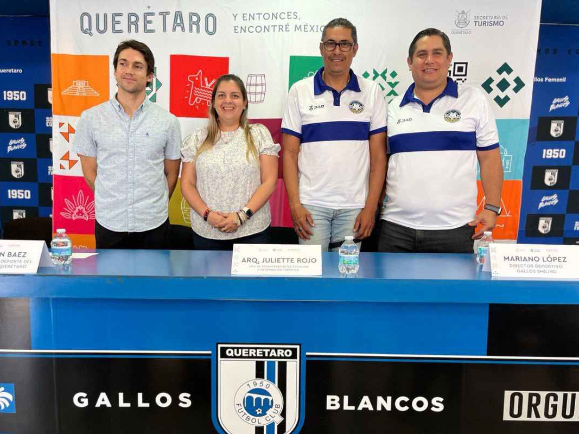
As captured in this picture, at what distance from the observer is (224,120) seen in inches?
80.0

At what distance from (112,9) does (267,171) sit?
1.57 meters

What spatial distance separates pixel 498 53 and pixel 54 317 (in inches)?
106

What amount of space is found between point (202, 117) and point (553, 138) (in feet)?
8.45

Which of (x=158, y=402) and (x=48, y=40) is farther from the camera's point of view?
(x=48, y=40)

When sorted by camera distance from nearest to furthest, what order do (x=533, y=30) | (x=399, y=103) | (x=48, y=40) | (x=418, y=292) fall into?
(x=418, y=292) < (x=399, y=103) < (x=533, y=30) < (x=48, y=40)

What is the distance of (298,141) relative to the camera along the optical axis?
6.95 feet

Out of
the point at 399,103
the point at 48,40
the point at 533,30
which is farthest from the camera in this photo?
the point at 48,40

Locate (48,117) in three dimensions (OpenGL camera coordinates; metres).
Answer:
(-1.84, 0.76, -3.50)

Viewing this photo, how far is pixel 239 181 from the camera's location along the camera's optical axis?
1.97 meters

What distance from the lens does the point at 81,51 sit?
9.03ft

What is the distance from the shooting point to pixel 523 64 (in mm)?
2694

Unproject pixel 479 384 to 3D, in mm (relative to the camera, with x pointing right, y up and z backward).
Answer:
(532, -469, -1280)

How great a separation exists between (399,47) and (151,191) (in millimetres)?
1693

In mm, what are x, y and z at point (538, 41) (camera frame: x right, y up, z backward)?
(1800, 1269, -3310)

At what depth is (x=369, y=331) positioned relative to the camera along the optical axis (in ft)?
4.17

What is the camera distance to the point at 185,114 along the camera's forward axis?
9.30 feet

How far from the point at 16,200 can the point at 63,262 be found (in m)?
2.75

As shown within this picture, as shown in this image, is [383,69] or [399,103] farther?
[383,69]

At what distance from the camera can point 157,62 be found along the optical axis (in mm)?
2773

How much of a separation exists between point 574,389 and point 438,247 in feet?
2.51

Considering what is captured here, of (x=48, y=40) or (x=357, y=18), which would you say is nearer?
(x=357, y=18)

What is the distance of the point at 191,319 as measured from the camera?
1.27 meters
